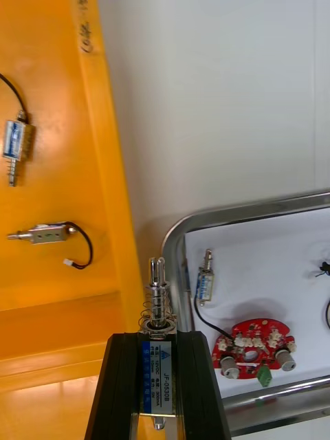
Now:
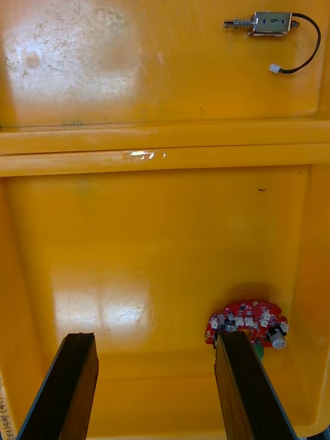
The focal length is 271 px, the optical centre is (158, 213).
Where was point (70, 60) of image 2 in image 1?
out of view
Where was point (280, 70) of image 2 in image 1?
[73, 264]
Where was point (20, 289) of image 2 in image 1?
out of view
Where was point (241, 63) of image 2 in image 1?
[37, 260]
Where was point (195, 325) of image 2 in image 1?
out of view
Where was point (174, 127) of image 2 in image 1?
out of view
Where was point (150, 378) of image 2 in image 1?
out of view
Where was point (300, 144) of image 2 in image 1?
[63, 366]
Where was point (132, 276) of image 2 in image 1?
out of view
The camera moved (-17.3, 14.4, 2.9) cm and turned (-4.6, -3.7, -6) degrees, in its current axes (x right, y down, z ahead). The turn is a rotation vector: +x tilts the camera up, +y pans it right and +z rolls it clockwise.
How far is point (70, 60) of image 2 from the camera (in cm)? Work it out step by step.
Match in image 1: out of view, so can't triangulate
Depth ≈ 23.1 cm
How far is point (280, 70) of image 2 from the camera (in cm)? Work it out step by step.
Match in image 1: (73, 264)
Lens distortion: small
Corrected for the turn = (73, 264) rotated by (4.6, 3.7, 6) degrees = (89, 233)
Parallax in x = 89 - 280 = -191 px
Pixels from centre = 89 - 158 = -69 px
Depth = (focal length · move right - pixels from centre · move ahead) / parallax = (271 · (-17.3) - (-69) · 2.9) / (-191) = (-4688.3 - (-200.1)) / (-191) = -4488.2 / (-191) = 23.5 cm
